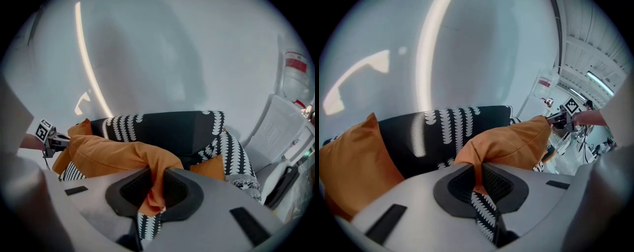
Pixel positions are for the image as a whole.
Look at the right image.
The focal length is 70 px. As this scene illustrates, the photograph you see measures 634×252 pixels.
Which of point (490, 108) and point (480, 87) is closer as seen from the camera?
point (480, 87)

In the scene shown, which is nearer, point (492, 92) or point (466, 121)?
point (466, 121)

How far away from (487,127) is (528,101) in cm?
94.6

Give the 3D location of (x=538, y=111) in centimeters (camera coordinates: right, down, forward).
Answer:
(92.2, -21.4, 91.4)

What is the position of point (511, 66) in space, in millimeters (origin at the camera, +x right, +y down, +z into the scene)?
(263, -458, 451)

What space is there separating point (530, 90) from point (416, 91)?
1326 mm

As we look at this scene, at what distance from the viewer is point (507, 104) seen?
74.6 centimetres

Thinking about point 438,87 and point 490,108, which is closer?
point 438,87

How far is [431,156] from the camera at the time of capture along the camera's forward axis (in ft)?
1.178

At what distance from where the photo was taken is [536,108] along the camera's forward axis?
0.934 meters

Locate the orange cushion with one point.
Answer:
(354, 162)

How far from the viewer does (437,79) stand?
0.872 feet

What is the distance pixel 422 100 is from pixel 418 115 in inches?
2.80

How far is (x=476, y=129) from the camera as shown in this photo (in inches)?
19.87

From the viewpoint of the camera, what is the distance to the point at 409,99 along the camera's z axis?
9.42 inches

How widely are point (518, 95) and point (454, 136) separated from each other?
84.6cm

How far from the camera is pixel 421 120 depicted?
11.46 inches

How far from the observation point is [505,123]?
2.463ft
